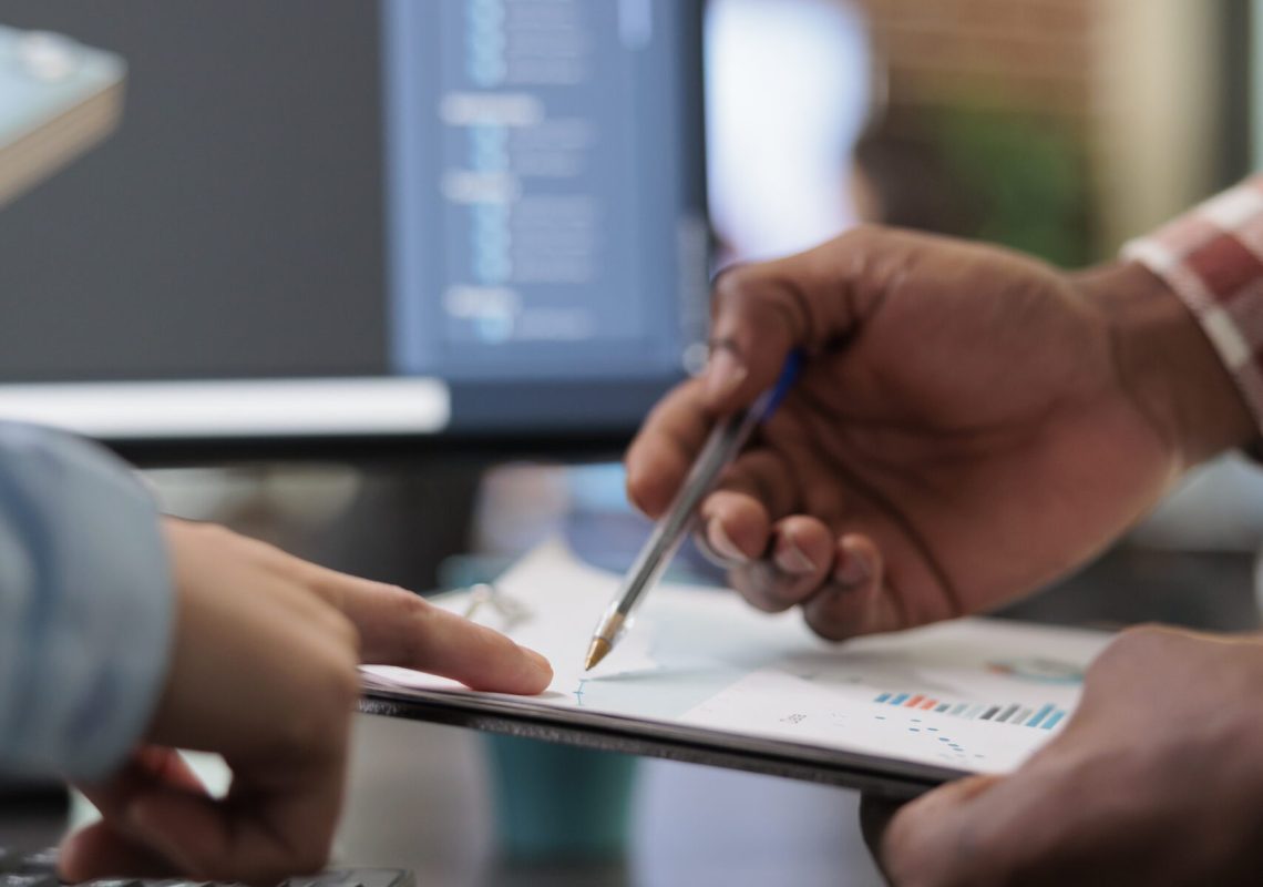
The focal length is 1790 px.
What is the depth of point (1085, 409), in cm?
74.4
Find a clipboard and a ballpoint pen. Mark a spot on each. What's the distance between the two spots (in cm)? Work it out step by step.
Clipboard: pixel (759, 684), depth ≈ 54.1 cm
Ballpoint pen: pixel (685, 510), depth ≈ 63.7 cm
Difference across the image ≈ 5.3 cm
Depth difference = 63.7 - 54.1 = 9.6 cm
Total distance = √(difference across the image² + depth difference²) = √(5.3² + 9.6²) = 11.0 cm
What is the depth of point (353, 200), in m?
0.766
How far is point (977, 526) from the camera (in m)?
0.730
